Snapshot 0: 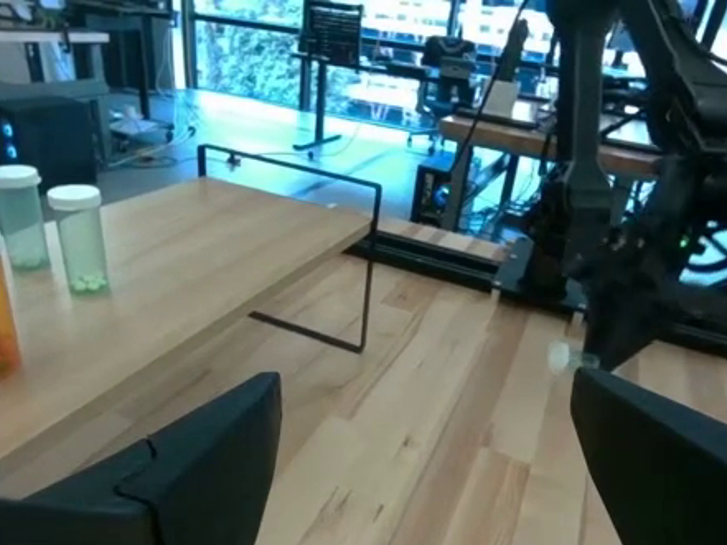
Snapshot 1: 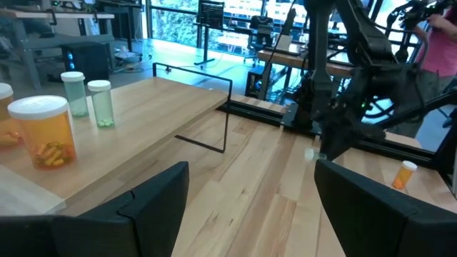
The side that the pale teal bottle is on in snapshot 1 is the left.
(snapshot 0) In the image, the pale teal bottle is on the left.
